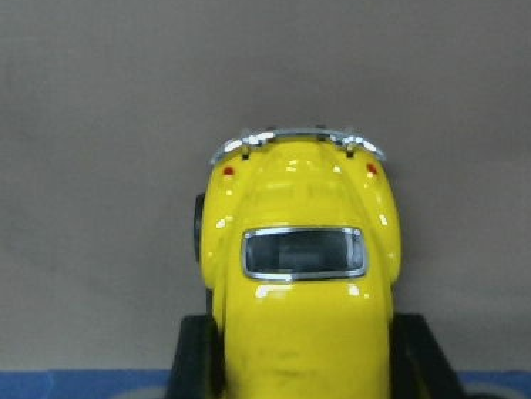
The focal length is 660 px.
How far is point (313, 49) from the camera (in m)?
0.168
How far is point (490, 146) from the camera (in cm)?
17.1
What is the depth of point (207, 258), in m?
0.152
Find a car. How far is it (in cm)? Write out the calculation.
Location: (296, 218)
Edge pixels: (211, 292), (392, 292)
Apparent size = 392 − 211 = 181 px
Real size ≈ 4.0 cm
Depth = focal length × real size / apparent size = 660 × 4.0 / 181 = 14.6 cm
